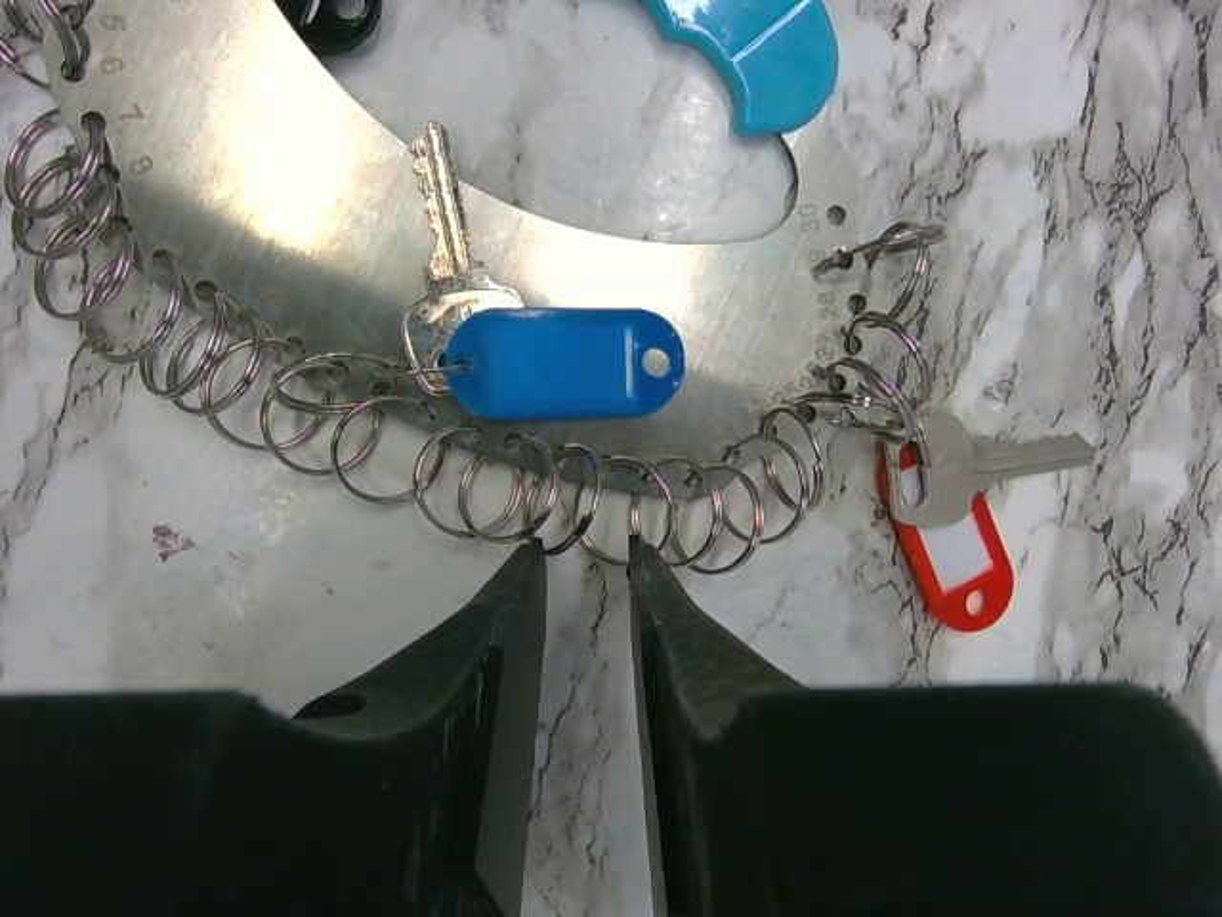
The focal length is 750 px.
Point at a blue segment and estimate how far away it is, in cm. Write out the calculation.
Position in the image: (545, 363)
Opposite edges: (451, 366), (684, 360)
Size in the image = sqrt((684 - 451)^2 + (366 - 360)^2) = 233 px
Physical size: about 4.8 cm
Distance = focal length * physical size / size in the image = 750 * 4.8 / 233 = 15.5 cm
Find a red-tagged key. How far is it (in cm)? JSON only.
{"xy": [961, 568], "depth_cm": 17.0}
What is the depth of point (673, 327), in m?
0.157
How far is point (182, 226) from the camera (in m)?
0.149
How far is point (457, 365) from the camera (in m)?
0.149
